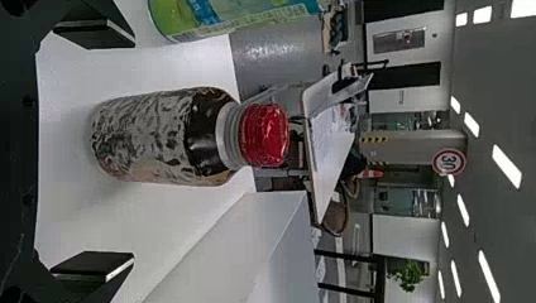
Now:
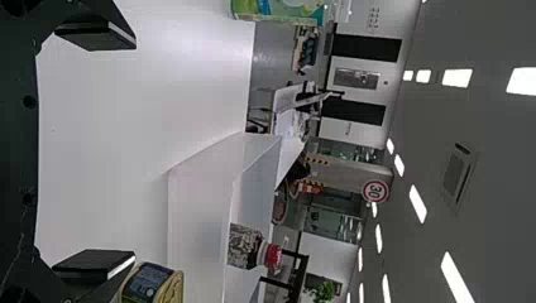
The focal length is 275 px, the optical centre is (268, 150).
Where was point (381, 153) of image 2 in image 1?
[445, 114]
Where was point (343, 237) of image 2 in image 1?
[419, 213]
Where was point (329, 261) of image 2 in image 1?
[408, 241]
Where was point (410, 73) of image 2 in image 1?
[463, 17]
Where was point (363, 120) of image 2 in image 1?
[416, 83]
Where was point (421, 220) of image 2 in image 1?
[516, 185]
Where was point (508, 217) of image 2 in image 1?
out of view
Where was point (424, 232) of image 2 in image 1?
[521, 198]
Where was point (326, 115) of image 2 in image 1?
[373, 88]
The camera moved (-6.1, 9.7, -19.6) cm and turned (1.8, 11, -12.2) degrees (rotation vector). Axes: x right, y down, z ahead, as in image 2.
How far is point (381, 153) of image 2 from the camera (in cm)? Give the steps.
In image 1: (445, 114)
Lens distortion: small
Corrected for the turn = (445, 114) rotated by (-1.8, -11, 12.2) degrees = (380, 155)
Disparity in y = 155 − 153 = 2 px, too small to triangulate
Estimated depth ≈ 1107.6 cm
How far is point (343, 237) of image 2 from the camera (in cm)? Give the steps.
In image 1: (419, 213)
Lens distortion: small
Corrected for the turn = (419, 213) rotated by (-1.8, -11, 12.2) degrees = (342, 240)
Disparity in y = 240 − 237 = 3 px, too small to triangulate
Estimated depth ≈ 1246.8 cm
